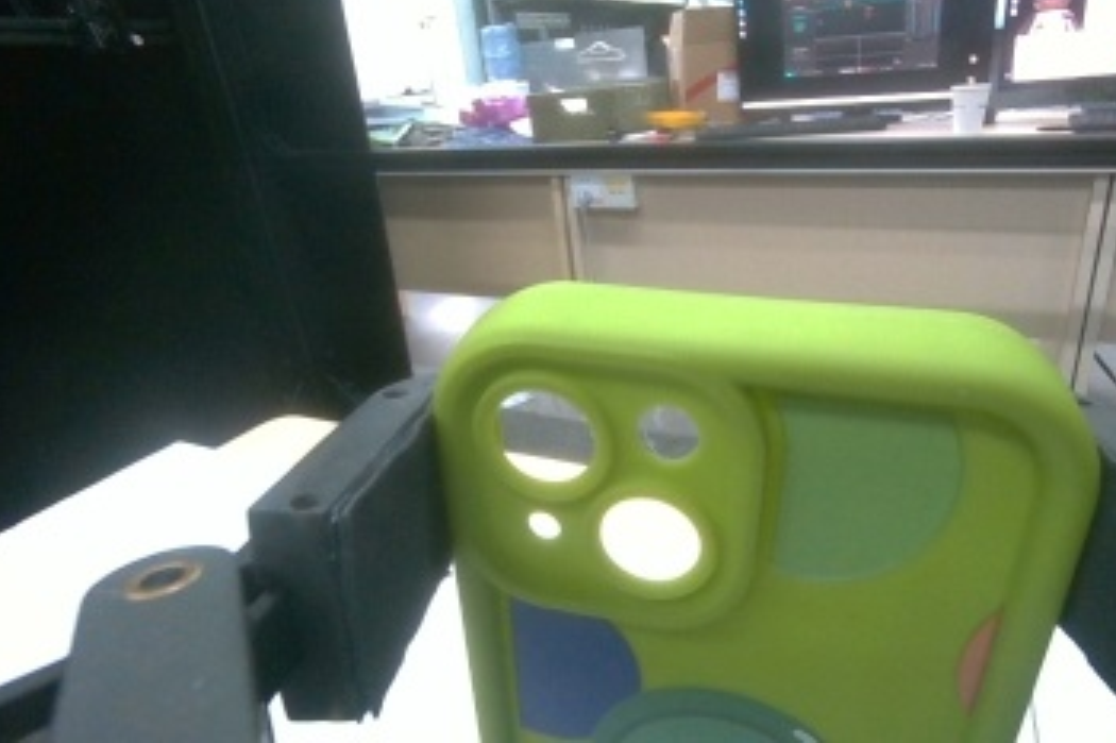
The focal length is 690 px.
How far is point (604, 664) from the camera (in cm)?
9.3
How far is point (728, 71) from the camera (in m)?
1.829
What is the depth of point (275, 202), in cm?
140.6
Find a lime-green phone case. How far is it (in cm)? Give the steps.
Pixel: (770, 486)
Edges: (454, 513), (1088, 513)
Span in pixels = 1088 - 454 = 634 px
Actual span ≈ 7.7 cm
Depth = focal length · actual span / span in pixels = 690 · 7.7 / 634 = 8.4 cm
